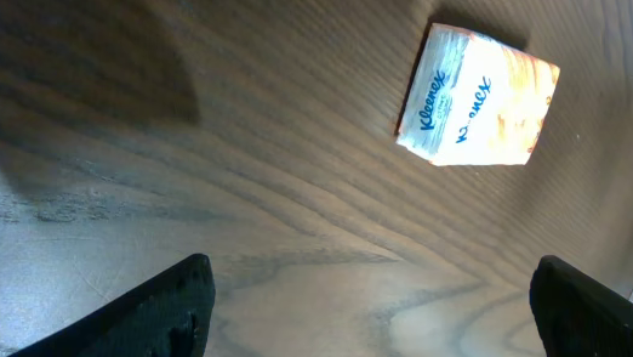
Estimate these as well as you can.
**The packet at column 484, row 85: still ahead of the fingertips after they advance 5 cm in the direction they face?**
yes

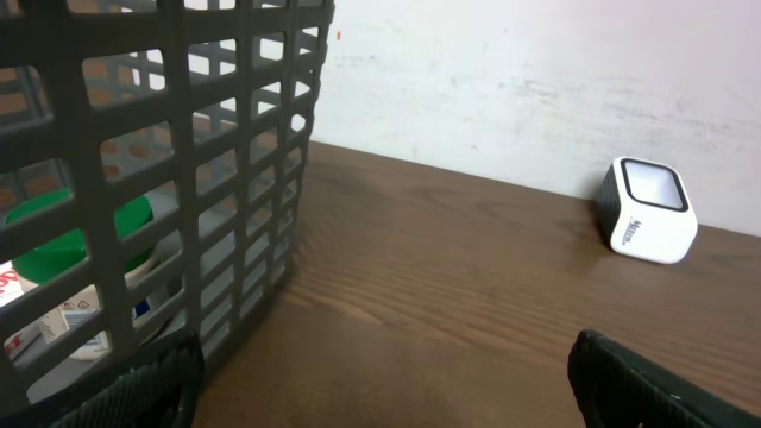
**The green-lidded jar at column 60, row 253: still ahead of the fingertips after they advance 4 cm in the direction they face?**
yes

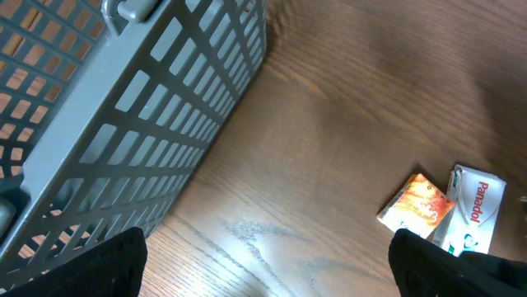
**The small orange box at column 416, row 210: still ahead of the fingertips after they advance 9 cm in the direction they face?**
yes

